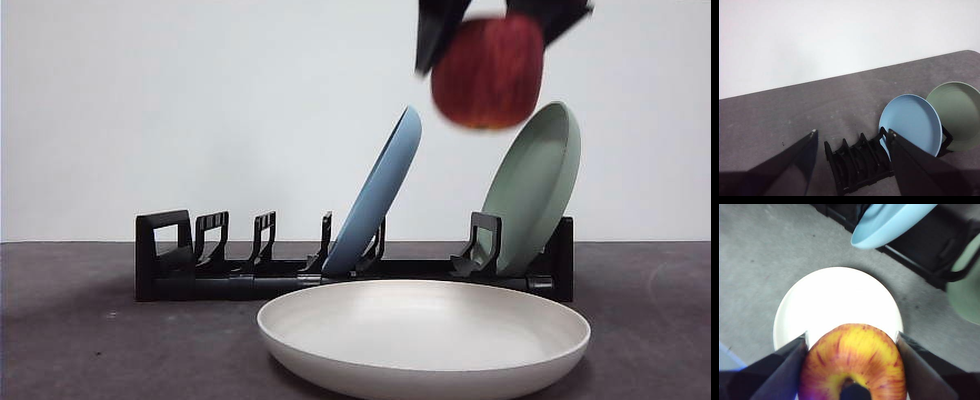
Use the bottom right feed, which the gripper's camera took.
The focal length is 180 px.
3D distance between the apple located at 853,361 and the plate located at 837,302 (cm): 22
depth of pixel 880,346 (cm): 10
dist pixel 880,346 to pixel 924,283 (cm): 24
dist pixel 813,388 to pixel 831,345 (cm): 2
